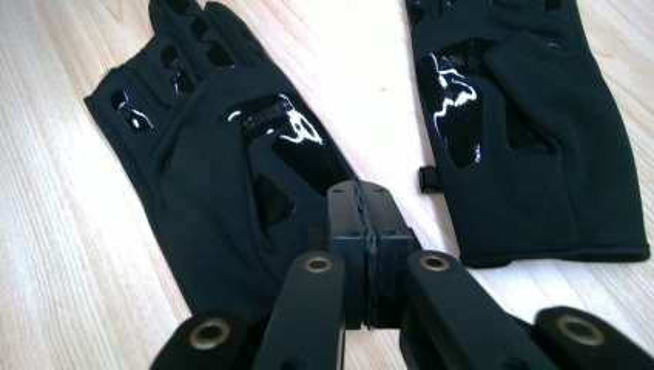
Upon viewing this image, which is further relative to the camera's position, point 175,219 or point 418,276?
point 175,219

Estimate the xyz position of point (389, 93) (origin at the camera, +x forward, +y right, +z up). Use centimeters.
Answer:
(18.9, 3.6, 5.2)

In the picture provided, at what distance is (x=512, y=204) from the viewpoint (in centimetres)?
15.2

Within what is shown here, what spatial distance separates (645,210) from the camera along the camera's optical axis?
0.541 feet

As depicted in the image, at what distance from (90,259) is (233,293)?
0.261 feet

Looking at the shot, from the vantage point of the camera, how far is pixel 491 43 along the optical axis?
181 millimetres

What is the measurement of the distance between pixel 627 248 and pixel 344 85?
0.153 m

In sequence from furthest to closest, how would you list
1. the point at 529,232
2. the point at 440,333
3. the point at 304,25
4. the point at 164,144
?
the point at 304,25 > the point at 164,144 > the point at 529,232 > the point at 440,333

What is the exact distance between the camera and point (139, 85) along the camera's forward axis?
0.594 ft

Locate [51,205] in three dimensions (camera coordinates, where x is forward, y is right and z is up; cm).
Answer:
(17.6, -14.5, -1.1)

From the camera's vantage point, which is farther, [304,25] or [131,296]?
[304,25]

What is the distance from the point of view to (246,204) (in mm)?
159

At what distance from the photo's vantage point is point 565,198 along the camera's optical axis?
150 millimetres

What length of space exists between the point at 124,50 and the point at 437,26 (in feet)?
0.616

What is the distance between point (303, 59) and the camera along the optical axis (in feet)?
0.648

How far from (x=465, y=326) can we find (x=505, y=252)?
108 mm

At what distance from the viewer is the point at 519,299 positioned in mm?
155

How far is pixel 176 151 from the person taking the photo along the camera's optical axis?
6.57 inches

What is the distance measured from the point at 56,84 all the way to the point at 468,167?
0.782ft

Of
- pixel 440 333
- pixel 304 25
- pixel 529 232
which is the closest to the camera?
pixel 440 333

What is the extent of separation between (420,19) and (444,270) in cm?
17.3

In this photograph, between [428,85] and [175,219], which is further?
[428,85]

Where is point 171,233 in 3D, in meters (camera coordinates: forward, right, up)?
(0.153, -0.071, -0.022)
